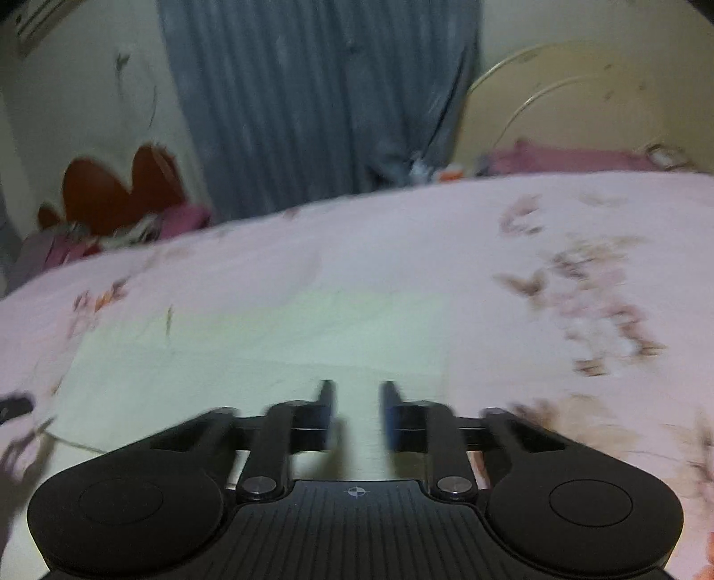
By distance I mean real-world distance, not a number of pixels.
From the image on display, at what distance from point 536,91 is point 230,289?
1.568 m

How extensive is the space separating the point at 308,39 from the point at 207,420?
1481 mm

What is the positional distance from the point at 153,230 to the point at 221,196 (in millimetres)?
383

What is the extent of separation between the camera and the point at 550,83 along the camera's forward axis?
3.504 ft

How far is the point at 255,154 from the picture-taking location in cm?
135.8

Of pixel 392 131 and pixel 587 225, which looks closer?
pixel 587 225

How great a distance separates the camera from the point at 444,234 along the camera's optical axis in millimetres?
353

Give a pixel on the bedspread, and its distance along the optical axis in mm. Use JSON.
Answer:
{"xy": [558, 250], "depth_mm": 296}

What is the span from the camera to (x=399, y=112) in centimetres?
125.2

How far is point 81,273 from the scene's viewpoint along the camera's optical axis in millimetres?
485

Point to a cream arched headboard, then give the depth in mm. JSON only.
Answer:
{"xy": [576, 103], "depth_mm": 1100}

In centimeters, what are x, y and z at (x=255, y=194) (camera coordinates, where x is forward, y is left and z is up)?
(148.1, 48.8, 55.2)

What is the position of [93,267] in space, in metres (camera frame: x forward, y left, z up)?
(0.499, 0.518, 0.081)

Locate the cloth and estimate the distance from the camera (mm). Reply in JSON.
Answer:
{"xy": [250, 353], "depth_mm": 263}

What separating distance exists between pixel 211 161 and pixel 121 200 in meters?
0.651

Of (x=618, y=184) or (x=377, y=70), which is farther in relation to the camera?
(x=377, y=70)

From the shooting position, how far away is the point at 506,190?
0.408 m

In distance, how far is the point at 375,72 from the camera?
3.757ft

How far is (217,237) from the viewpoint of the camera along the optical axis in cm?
45.2

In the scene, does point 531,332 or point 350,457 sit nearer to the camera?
point 350,457
